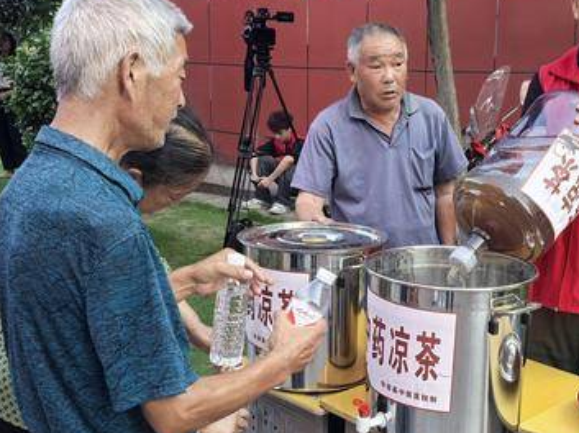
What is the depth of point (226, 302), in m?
1.932
